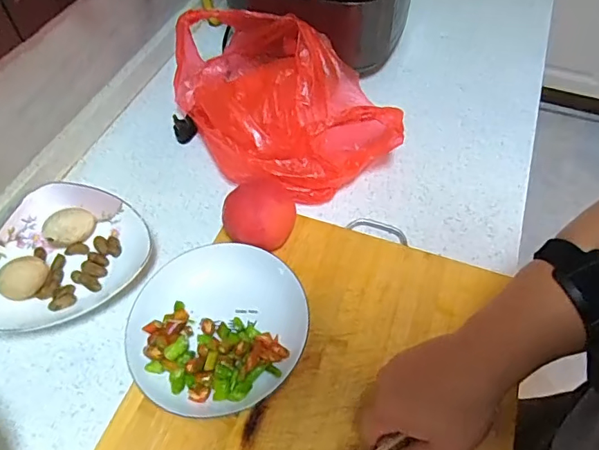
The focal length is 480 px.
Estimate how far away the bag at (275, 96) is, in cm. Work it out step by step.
Edge pixels: (179, 110), (401, 110)
True size ≈ 29.9 cm
Apparent size = 401 - 179 = 222 px
Distance = focal length * true size / apparent size = 480 * 29.9 / 222 = 64.6 cm
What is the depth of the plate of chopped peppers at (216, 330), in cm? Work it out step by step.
Edge pixels: (125, 329), (309, 329)
True size ≈ 18.4 cm
Apparent size = 309 - 125 = 184 px
Distance = focal length * true size / apparent size = 480 * 18.4 / 184 = 48.0 cm
